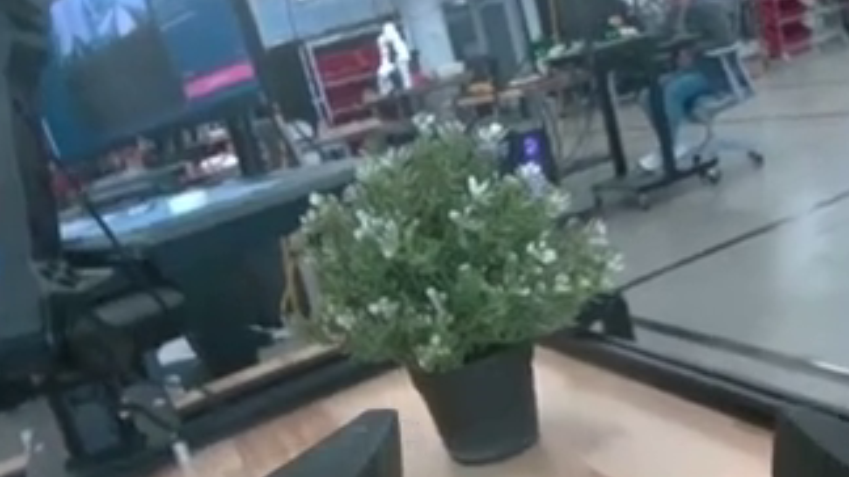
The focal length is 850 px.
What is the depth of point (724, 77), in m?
5.196
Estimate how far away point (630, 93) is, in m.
5.078
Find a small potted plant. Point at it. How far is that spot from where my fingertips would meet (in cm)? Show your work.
Where the fingertips would meet: at (587, 434), depth ~ 10.9 cm
Small potted plant: at (454, 263), depth ~ 49.5 cm
Forward = object depth - fingertip depth = 49.5 - 10.9 = 38.6 cm
Right of the fingertips ~ -4.0 cm
Down from the fingertips ~ -3.4 cm
Straight-line distance = sqrt(forward**2 + right**2 + down**2) = sqrt(38.6**2 + (-4.0)**2 + (-3.4)**2) = 39.0 cm
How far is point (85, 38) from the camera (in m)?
1.238
